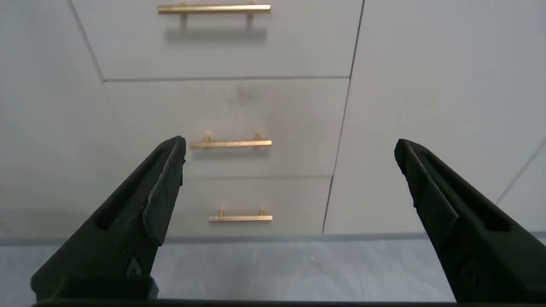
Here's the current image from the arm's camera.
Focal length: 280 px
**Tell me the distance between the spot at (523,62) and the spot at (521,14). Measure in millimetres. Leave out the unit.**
94

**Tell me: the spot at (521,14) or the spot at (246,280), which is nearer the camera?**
spot at (521,14)

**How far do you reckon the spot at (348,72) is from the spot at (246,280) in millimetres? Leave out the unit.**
589

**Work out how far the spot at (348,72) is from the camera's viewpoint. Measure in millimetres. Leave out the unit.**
458

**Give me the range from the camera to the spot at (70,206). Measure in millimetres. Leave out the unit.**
678

